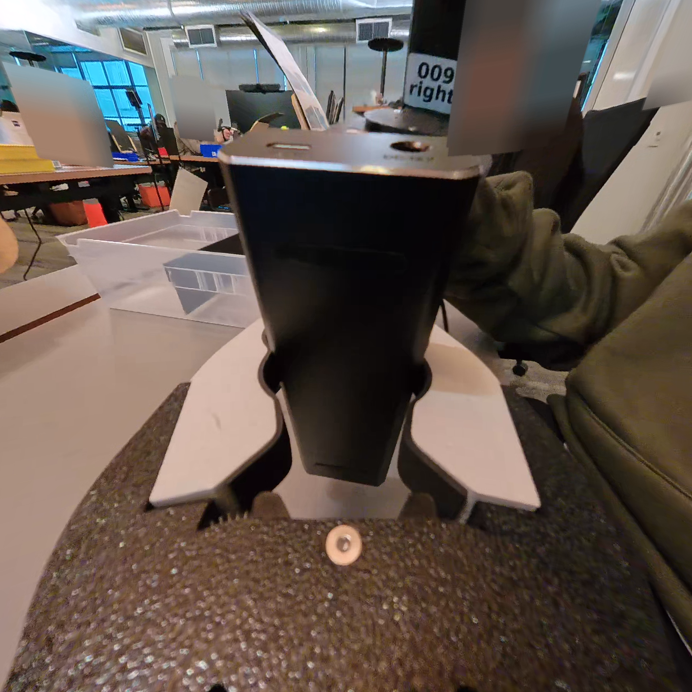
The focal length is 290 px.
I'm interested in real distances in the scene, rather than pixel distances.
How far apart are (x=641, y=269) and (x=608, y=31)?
552.8 cm

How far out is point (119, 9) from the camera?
15.531 ft

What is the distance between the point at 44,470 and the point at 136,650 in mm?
265

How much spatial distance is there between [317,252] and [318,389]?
5.2 cm

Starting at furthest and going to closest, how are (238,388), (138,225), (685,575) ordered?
(138,225) → (685,575) → (238,388)

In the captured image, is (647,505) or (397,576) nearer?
(397,576)

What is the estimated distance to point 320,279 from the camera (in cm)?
7.1

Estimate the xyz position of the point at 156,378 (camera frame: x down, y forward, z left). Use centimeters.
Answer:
(3.4, 29.9, 19.5)

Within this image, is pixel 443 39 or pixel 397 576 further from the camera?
pixel 443 39

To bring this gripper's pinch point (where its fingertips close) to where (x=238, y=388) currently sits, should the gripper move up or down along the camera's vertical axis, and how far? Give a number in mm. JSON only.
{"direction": "down", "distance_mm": 23}

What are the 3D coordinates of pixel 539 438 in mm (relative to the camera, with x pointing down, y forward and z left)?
(23, 72, -48)

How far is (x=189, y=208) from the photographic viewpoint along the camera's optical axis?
10.039 feet

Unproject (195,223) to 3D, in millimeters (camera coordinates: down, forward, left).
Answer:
(-223, 529, 275)

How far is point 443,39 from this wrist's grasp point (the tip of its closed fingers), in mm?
186

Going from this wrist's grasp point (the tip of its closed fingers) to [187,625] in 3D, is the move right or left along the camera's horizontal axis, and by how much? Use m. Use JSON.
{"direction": "left", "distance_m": 0.022}

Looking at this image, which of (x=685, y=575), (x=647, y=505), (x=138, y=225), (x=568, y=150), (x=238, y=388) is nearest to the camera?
(x=238, y=388)

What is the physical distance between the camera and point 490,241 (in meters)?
0.239

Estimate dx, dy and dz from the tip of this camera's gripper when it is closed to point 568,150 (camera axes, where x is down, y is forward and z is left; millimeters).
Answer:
(-545, 684, -634)

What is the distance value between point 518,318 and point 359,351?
27.1 centimetres

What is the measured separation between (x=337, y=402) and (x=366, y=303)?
1.79 inches

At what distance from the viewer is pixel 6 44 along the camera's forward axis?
4655mm

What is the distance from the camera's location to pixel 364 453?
0.418ft

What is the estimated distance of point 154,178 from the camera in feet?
12.752

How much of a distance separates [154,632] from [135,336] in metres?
0.407

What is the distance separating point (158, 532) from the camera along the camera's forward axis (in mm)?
54

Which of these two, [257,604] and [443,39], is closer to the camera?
[257,604]

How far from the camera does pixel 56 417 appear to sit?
0.254 m
